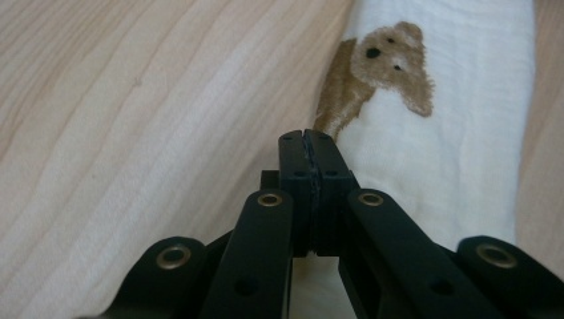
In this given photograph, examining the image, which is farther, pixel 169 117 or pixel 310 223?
pixel 169 117

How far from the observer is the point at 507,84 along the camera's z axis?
0.13 m

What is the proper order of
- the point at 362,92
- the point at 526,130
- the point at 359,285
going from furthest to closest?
the point at 526,130 → the point at 362,92 → the point at 359,285

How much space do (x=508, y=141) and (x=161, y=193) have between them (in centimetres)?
14.3

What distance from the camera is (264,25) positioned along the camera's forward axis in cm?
13.0

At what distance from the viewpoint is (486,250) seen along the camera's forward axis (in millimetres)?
62

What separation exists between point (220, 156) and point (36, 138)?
7.0 centimetres

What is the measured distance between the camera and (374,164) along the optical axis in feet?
0.33

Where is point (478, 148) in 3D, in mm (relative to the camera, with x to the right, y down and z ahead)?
(74, -4, 109)

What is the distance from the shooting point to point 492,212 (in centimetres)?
11.3

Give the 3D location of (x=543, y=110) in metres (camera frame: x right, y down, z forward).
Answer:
(0.116, -0.022, 0.127)

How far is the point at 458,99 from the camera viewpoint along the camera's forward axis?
0.11 metres

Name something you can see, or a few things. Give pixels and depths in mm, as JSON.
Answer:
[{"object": "cloth", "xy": [451, 153], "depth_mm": 101}]

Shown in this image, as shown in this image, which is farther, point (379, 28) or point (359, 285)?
point (379, 28)

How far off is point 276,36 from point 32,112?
0.10 metres

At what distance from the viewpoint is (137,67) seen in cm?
12.0

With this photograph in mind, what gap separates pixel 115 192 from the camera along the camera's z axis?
0.11 m

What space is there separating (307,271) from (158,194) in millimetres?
60
